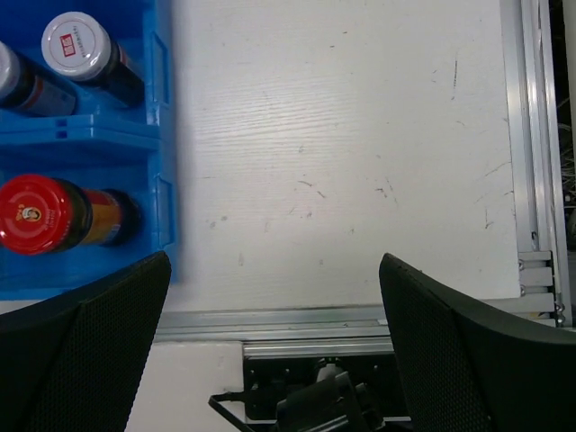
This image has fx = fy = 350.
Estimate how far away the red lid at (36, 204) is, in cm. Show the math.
Physical size ≈ 6.4 cm
Opposite edges: (36, 175), (36, 254)
Size in pixels = 254 - 175 = 79 px
Depth = focal length * physical size / size in pixels = 350 * 6.4 / 79 = 28.4 cm
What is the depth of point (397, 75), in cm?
39.8
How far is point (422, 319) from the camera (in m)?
0.101
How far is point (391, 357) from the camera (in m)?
0.390
